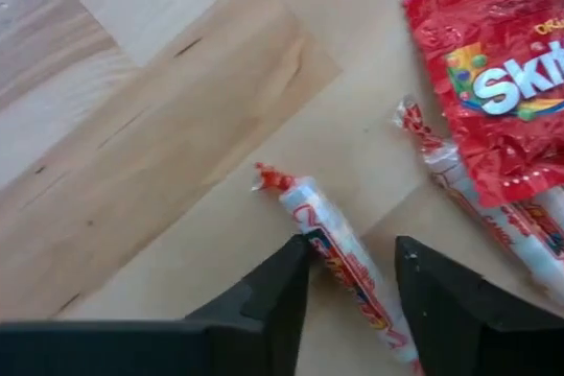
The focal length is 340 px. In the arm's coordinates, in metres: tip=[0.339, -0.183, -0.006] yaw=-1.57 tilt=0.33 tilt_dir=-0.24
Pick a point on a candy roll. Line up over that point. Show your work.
Candy roll: at (339, 265)
Going straight down, the gripper lands at: (352, 250)
Gap right in the image ≈ -0.006 m
Gap up in the image ≈ -0.003 m
Image right, in the arm's axes = (cos(yaw), sin(yaw)) = (cos(-1.57), sin(-1.57)) = (0.001, -1.000)
Image up, in the arm's axes = (-sin(yaw), cos(yaw)) = (1.000, 0.001)
Move = gap right × image right + gap up × image up = -0.006 × (0.001, -1.000) + (-0.003) × (1.000, 0.001) = (-0.003, 0.006) m
Goal = tip + move = (0.339, -0.183) + (-0.003, 0.006) = (0.336, -0.177) m
Length of the move = √((-0.003)² + 0.006²) = 0.007 m
Lined up before the move (within 0.02 m)? 0.007 < 0.02, so yes
